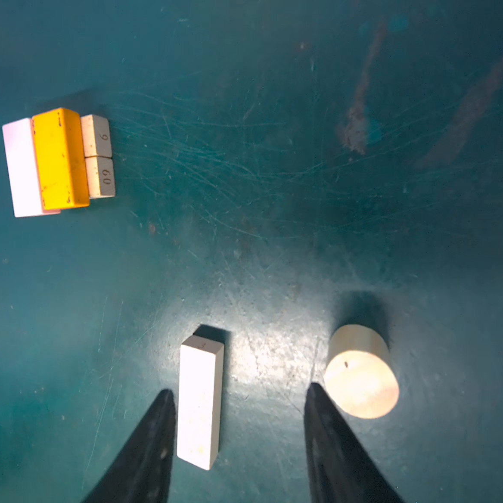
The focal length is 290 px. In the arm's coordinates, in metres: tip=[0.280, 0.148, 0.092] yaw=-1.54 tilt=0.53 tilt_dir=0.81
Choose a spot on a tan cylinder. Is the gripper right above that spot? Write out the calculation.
Tan cylinder: pixel (360, 379)
Going straight down, the gripper lands at: (283, 315)
Error right in the picture ~ 0.041 m
Error up in the picture ~ -0.012 m
Picture right, in the arm's axes = (cos(yaw), sin(yaw)) = (cos(-1.54), sin(-1.54)) = (0.031, -1.000)
Picture up, in the arm's axes = (-sin(yaw), cos(yaw)) = (1.000, 0.031)
Move = error right * picture right + error up * picture up = 0.041 * (0.031, -1.000) + (-0.012) * (1.000, 0.031) = (-0.011, -0.041) m
Target = tip + move = (0.280, 0.148) + (-0.011, -0.041) = (0.269, 0.107) m
Length of the move = sqrt((-0.011)**2 + (-0.041)**2) = 0.042 m
Lined up (within 0.02 m)? 0.042 >= 0.02, so no
